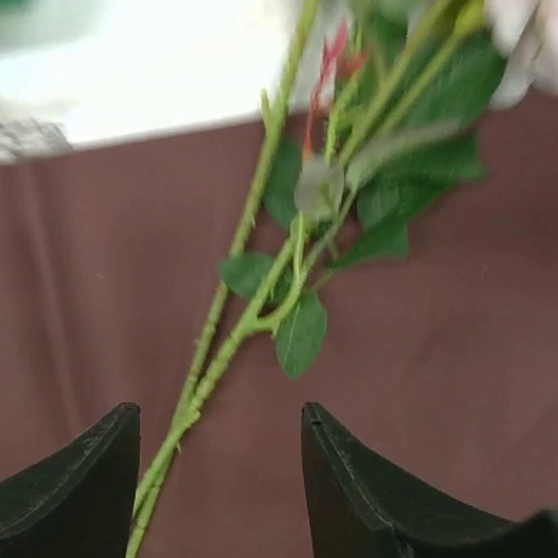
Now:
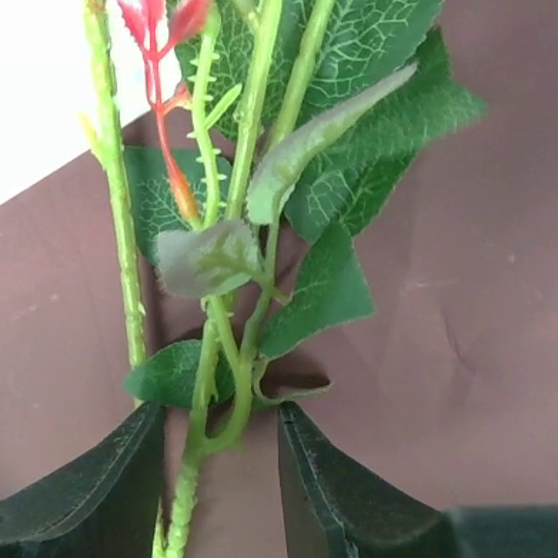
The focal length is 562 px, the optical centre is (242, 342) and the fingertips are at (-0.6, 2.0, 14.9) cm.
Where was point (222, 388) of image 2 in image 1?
[277, 294]
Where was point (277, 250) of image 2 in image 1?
[348, 218]
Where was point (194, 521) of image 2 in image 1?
[223, 383]
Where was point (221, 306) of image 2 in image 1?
[305, 228]
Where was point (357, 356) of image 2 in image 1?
[370, 308]
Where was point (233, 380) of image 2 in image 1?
[288, 288]
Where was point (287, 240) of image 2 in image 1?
[350, 225]
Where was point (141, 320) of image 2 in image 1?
[249, 228]
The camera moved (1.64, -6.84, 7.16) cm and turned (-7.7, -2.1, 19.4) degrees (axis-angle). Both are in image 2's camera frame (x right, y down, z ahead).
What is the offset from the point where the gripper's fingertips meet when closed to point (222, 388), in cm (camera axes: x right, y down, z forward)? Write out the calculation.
In image 1: (277, 294)
Lens distortion: small
Without the rotation = (277, 294) rotated by (7.7, 2.1, -19.4) degrees = (267, 205)
Shift in y = 205 - 388 = -183 px
Pixels from centre = 205 - 342 = -137 px
Depth = (focal length · move down - pixels from centre · move ahead) / shift = (562 · (-6.84) - (-137) · 7.16) / (-183) = (-3844.08 - (-980.92)) / (-183) = -2863.16 / (-183) = 15.6 cm
Right of the camera = (x - centre x) · depth / focal length = (222 - 242) · 15.6 / 562 = -0.6 cm
Down from the camera = (y - centre y) · depth / focal length = (388 - 342) · 15.6 / 562 = 1.3 cm
Offset = (right, down, depth) - fingertips = (-0.6, 1.3, 15.6) - (-0.6, 2.0, 14.9) = (0.0, -0.7, 0.7) cm
Between the fingers? maybe
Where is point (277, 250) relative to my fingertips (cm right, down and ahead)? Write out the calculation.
In image 1: (348, 218)
Lens distortion: small
Without the rotation = (348, 218) rotated by (7.7, 2.1, -19.4) degrees = (311, 102)
Shift in y = 102 - 250 = -148 px
Pixels from centre = 102 - 342 = -240 px
Depth = (focal length · move down - pixels from centre · move ahead) / shift = (562 · (-6.84) - (-240) · 7.16) / (-148) = (-3844.08 - (-1718.4)) / (-148) = -2125.68 / (-148) = 14.4 cm
Right of the camera = (x - centre x) · depth / focal length = (277 - 242) · 14.4 / 562 = 0.9 cm
Down from the camera = (y - centre y) · depth / focal length = (250 - 342) · 14.4 / 562 = -2.4 cm
Offset = (right, down, depth) - fingertips = (0.9, -2.4, 14.4) - (-0.6, 2.0, 14.9) = (1.5, -4.4, -0.5) cm
Between the fingers? no
